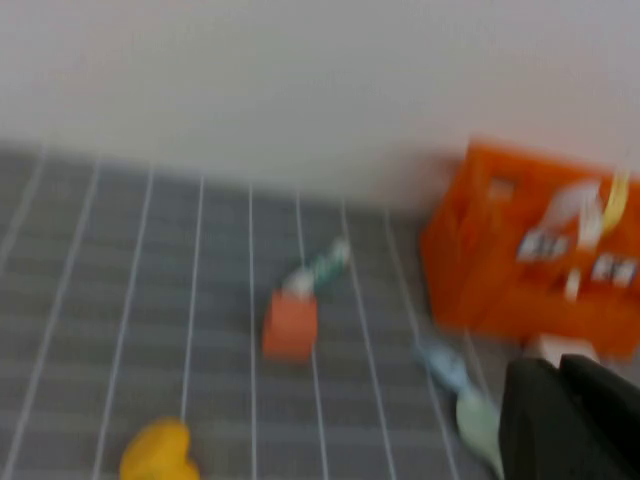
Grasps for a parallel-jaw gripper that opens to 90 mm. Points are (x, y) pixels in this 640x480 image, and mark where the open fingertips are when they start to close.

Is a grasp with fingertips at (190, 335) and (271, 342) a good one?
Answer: No

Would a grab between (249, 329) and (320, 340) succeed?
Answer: Yes

